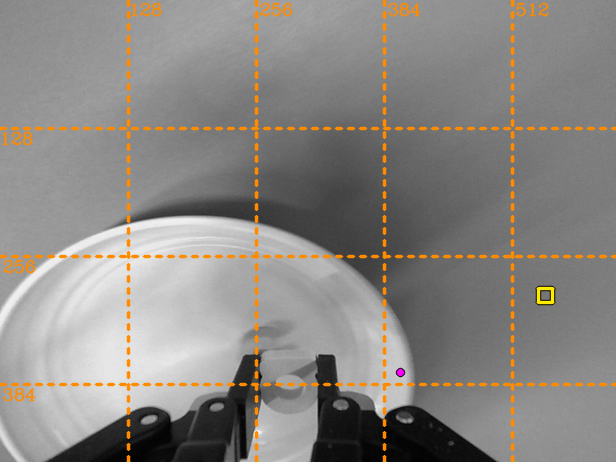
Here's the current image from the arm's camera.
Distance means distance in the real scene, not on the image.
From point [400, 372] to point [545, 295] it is 3.7 in.
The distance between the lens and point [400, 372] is 7.2 in.
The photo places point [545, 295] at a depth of 8.0 in.
